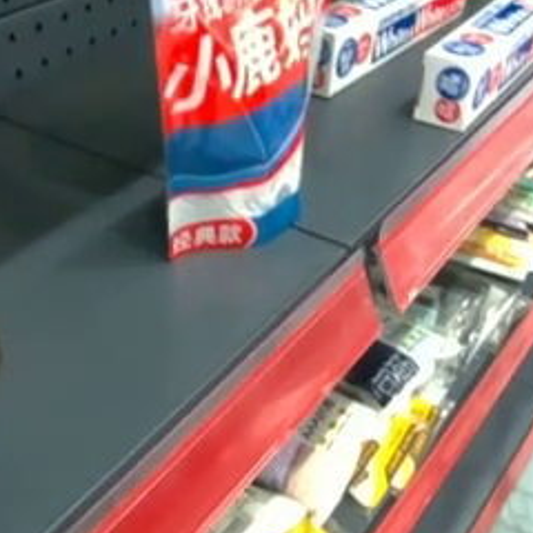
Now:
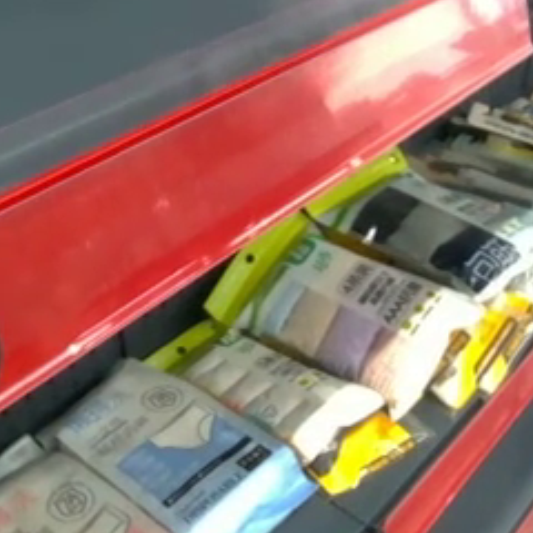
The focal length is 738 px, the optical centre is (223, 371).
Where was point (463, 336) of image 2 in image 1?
[372, 445]
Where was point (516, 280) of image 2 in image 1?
[417, 389]
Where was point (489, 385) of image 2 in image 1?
[399, 482]
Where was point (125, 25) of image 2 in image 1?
[57, 431]
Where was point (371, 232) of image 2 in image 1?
hidden
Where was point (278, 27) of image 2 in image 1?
[169, 431]
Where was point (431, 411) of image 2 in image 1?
[349, 514]
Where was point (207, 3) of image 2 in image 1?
[118, 388]
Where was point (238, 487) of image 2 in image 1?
out of view
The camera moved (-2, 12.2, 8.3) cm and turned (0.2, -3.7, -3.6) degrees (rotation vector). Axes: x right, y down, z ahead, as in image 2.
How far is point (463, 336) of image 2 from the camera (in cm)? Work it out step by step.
Match in image 1: (372, 445)
Lens distortion: small
Without the rotation = (372, 445) rotated by (-0.2, 3.7, 3.6) degrees = (417, 460)
Parallax in y = 460 - 336 = 124 px
Pixels from centre = 460 - 371 = 89 px
Depth = (focal length * move down - pixels from centre * move ahead) / parallax = (738 * 12.2 - 89 * 8.3) / 124 = (9003.6 - 738.7) / 124 = 8264.9 / 124 = 66.7 cm
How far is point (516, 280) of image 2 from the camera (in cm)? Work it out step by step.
Match in image 1: (417, 389)
Lens distortion: small
Without the rotation = (417, 389) rotated by (-0.2, 3.7, 3.6) degrees = (467, 406)
Parallax in y = 406 - 280 = 126 px
Pixels from centre = 406 - 371 = 35 px
Depth = (focal length * move down - pixels from centre * move ahead) / parallax = (738 * 12.2 - 35 * 8.3) / 126 = (9003.6 - 290.5) / 126 = 8713.1 / 126 = 69.2 cm
